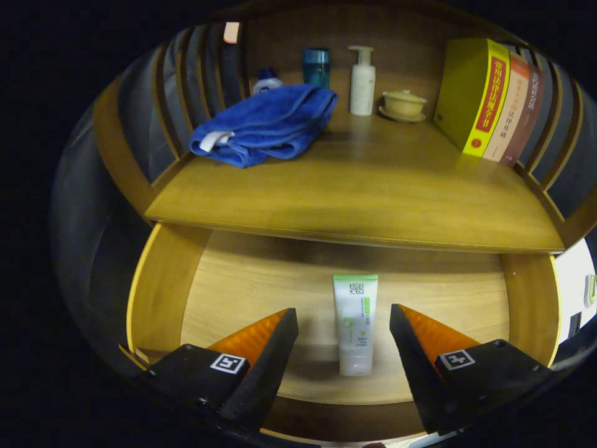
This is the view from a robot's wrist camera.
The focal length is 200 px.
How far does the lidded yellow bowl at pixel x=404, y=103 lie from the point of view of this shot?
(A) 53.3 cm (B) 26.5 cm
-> B
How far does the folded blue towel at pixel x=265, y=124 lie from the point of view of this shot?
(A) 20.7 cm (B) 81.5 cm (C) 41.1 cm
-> A
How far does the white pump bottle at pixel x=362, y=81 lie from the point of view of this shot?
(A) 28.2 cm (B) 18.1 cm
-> A
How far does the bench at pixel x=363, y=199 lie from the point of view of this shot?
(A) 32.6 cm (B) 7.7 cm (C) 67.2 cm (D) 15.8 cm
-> D
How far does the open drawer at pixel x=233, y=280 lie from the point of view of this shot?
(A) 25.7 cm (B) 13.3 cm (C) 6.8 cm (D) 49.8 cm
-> A
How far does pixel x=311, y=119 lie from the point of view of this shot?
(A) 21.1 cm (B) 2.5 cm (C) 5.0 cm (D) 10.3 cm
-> A
